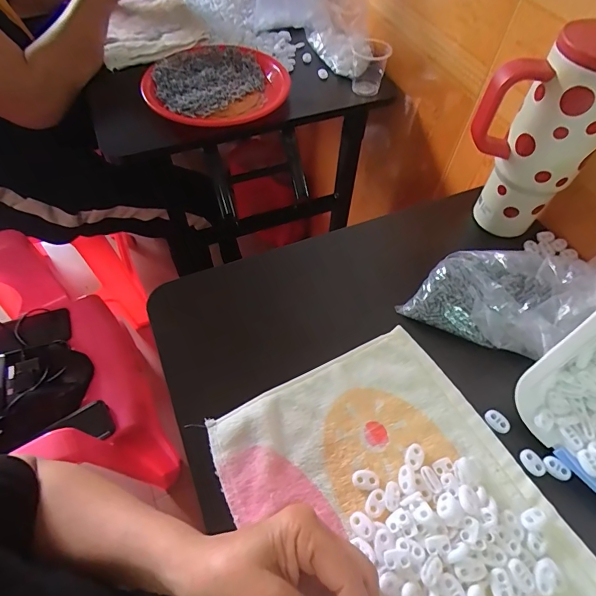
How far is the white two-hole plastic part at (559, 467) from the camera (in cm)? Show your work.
Endpoints: (543, 458), (569, 479)
Actual span ≈ 2.9 cm
Span in the image = √((569 - 543)² + (479 - 458)²) = 33 px
Focal length ≈ 400 px
Depth = focal length × actual span / span in the image = 400 × 2.9 / 33 = 35.2 cm
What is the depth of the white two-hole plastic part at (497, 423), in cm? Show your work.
Endpoints: (486, 411), (508, 432)
Actual span ≈ 2.8 cm
Span in the image = √((508 - 486)² + (432 - 411)²) = 30 px
Depth = focal length × actual span / span in the image = 400 × 2.8 / 30 = 37.3 cm
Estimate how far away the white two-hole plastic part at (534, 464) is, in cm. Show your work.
Endpoints: (522, 450), (543, 475)
Actual span ≈ 2.9 cm
Span in the image = √((543 - 522)² + (475 - 450)²) = 33 px
Depth = focal length × actual span / span in the image = 400 × 2.9 / 33 = 35.2 cm
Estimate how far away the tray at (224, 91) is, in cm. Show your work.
Endpoints: (140, 86), (291, 86)
Actual span ≈ 25.4 cm
Span in the image = 291 - 140 = 151 px
Depth = focal length × actual span / span in the image = 400 × 25.4 / 151 = 67.3 cm
